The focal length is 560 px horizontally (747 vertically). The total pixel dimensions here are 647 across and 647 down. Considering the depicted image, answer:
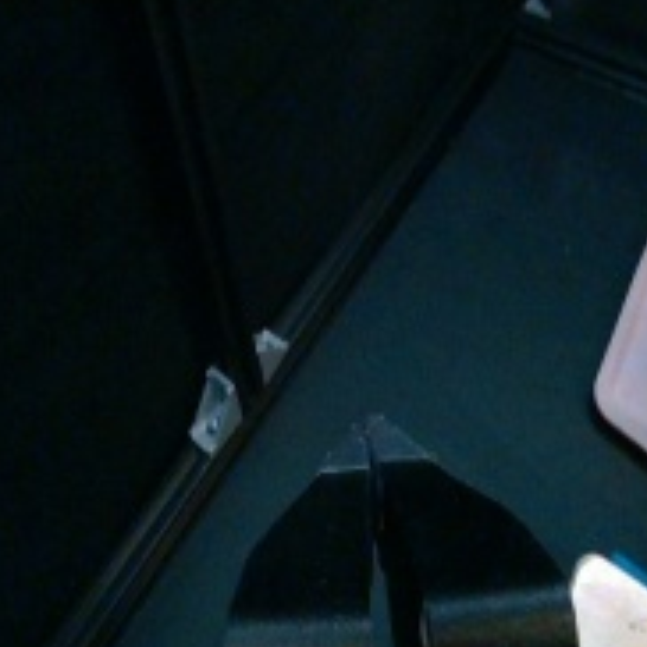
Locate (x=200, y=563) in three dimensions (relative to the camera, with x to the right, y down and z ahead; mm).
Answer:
(-74, 108, 332)

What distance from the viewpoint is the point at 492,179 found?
1.584ft

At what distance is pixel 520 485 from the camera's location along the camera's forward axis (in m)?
0.343

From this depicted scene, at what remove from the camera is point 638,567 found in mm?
312

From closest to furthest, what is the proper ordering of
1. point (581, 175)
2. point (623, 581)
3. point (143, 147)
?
point (623, 581) → point (143, 147) → point (581, 175)

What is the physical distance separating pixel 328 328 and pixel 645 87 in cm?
37.2

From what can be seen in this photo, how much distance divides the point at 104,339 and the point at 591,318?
0.332 metres

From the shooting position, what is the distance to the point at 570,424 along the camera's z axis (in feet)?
1.184

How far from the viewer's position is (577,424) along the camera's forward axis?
0.361m

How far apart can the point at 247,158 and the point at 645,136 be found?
389mm

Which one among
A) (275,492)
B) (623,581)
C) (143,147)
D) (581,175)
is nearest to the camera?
(623,581)

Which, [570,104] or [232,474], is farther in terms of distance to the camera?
[570,104]

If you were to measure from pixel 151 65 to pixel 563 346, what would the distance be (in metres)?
0.303

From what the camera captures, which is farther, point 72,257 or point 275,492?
point 275,492

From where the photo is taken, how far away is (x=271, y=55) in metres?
0.314

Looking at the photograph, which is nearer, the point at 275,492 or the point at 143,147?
the point at 143,147

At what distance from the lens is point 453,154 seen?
50.1 centimetres

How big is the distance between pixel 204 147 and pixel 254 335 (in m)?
0.102

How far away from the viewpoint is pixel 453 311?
0.414 m

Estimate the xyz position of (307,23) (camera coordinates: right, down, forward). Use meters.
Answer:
(-0.009, -0.130, 0.330)

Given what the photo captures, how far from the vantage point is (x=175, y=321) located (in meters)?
0.315

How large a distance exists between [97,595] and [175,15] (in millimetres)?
234

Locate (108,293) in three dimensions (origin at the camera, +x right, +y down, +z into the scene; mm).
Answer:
(-102, -10, 271)
